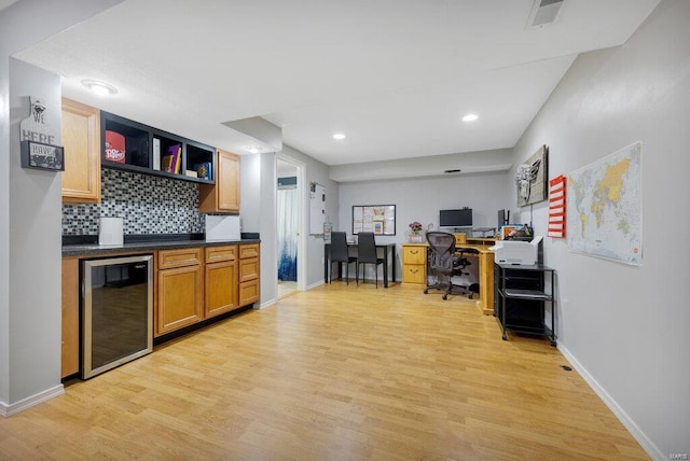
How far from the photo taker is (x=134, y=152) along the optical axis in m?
2.69

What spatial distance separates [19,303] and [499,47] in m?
3.03

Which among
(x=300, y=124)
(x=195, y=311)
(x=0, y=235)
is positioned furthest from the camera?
(x=300, y=124)

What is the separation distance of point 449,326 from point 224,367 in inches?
86.1

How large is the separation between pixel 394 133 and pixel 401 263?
104 inches

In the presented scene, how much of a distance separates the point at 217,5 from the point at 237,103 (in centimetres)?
103

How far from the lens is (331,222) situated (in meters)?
5.68

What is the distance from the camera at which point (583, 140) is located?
1968mm

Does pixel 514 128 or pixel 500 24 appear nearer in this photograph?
pixel 500 24

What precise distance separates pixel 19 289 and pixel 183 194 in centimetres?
182

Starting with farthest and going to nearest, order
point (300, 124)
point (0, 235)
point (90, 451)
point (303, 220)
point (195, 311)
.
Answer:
1. point (303, 220)
2. point (300, 124)
3. point (195, 311)
4. point (0, 235)
5. point (90, 451)

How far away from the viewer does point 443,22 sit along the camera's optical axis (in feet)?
4.37

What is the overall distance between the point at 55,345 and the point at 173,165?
1.80m

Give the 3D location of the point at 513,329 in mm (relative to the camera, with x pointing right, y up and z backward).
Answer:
(1594, -932, -2619)

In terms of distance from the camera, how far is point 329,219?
220 inches

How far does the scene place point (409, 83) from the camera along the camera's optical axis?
193 centimetres

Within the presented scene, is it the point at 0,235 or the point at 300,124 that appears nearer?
the point at 0,235

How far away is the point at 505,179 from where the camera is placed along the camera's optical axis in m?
4.95

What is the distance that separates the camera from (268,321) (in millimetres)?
3115

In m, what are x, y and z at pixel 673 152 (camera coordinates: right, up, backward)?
(1.39, 0.33, -1.17)

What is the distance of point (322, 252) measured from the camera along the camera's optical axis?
17.4ft

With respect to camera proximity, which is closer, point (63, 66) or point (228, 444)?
point (228, 444)

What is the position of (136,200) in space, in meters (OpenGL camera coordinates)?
(-2.04, 0.29, -2.71)
